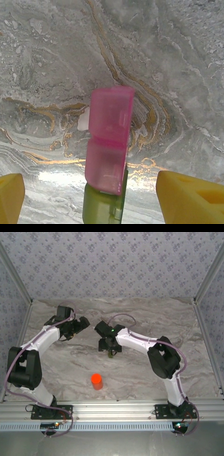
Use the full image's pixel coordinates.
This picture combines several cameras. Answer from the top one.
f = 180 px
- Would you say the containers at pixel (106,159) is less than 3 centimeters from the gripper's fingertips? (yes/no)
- yes
